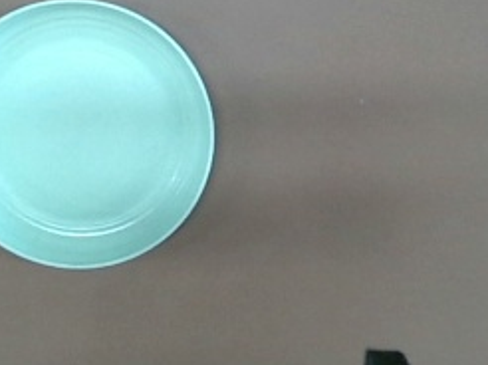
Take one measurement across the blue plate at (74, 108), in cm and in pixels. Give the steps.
True size ≈ 19.6 cm
Edges: (75, 0), (75, 266)
Size in the image = 266 − 0 = 266 px
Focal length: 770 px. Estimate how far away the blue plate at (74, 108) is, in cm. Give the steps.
Depth = focal length × true size / size in the image = 770 × 19.6 / 266 = 56.7 cm
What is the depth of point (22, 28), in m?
0.549
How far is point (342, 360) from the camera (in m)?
0.602
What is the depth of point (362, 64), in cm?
56.8
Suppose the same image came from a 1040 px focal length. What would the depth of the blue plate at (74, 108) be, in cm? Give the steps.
Depth = focal length × true size / size in the image = 1040 × 19.6 / 266 = 76.6 cm
